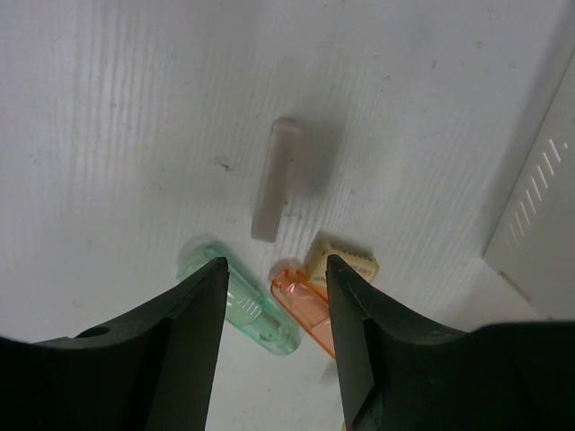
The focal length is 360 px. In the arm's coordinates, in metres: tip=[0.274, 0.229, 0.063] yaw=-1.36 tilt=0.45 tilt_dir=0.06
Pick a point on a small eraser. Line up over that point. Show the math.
Small eraser: at (272, 192)
Where the gripper would land: (273, 225)
Offset right in the picture ≈ 0.000 m
Offset up in the picture ≈ 0.018 m
Picture right, in the arm's axes = (cos(yaw), sin(yaw)) = (cos(-1.36), sin(-1.36)) = (0.209, -0.978)
Picture up, in the arm's axes = (-sin(yaw), cos(yaw)) = (0.978, 0.209)
Move = offset right × picture right + offset up × picture up = 0.000 × (0.209, -0.978) + 0.018 × (0.978, 0.209) = (0.018, 0.004) m
New position = tip + move = (0.274, 0.229) + (0.018, 0.004) = (0.292, 0.233) m
Distance to move = √(0.018² + 0.004²) = 0.018 m
Lined up before moving (within 0.02 m)? 0.018 < 0.02, so yes
